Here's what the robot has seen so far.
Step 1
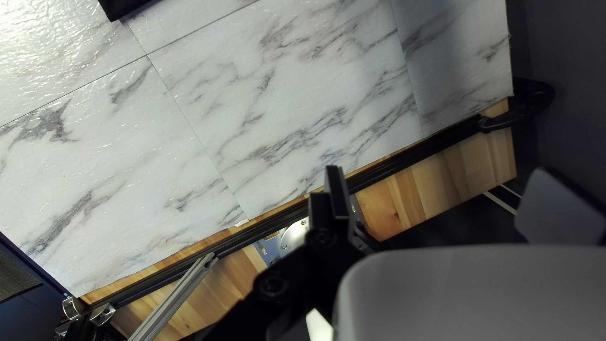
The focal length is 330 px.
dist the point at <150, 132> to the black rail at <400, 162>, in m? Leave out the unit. 0.375
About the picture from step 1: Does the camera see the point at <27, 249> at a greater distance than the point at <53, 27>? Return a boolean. True
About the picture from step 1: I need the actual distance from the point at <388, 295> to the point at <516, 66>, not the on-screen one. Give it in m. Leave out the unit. 0.633
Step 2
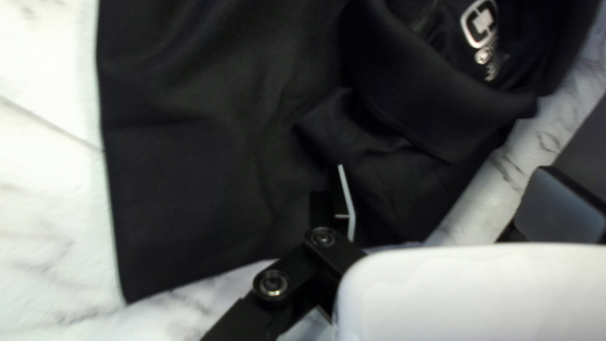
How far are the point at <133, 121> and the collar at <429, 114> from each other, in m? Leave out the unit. 0.155
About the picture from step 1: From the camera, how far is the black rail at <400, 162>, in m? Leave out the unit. 0.532
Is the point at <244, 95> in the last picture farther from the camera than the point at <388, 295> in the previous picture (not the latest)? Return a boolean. True
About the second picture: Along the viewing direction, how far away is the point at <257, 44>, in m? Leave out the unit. 0.170
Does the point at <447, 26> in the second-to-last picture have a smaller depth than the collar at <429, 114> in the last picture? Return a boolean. False
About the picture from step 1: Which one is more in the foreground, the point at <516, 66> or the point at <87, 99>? point at <87, 99>
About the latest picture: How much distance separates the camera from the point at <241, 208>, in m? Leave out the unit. 0.191
